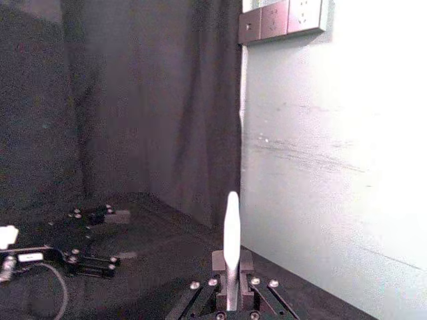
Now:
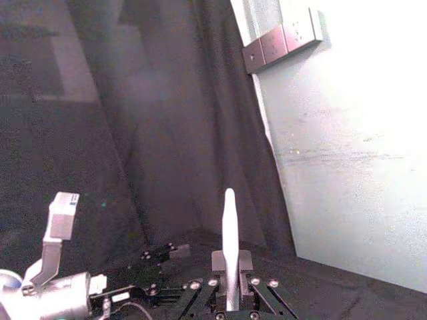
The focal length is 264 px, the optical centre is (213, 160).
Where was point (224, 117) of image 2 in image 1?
[201, 83]
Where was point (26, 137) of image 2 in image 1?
out of view
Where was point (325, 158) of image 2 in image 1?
[292, 153]
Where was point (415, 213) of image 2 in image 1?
[358, 226]
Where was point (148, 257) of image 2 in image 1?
[78, 216]
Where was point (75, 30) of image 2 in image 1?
out of view
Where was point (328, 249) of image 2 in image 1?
[268, 241]
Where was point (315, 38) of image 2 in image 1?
[318, 26]
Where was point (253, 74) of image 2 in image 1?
[244, 46]
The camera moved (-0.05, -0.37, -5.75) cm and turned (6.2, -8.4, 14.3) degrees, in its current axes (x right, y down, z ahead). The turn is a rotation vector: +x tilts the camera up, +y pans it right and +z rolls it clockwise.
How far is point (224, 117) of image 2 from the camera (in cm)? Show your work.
In image 1: (201, 83)
Lens distortion: small
Corrected for the turn = (201, 83) rotated by (-6.2, 8.4, -14.3) degrees = (225, 113)
Shift in y = 113 - 117 = -4 px, too small to triangulate
Estimated depth ≈ 90.4 cm
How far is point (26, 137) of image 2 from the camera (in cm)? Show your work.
In image 1: out of view, so can't triangulate
Estimated depth ≈ 68.3 cm
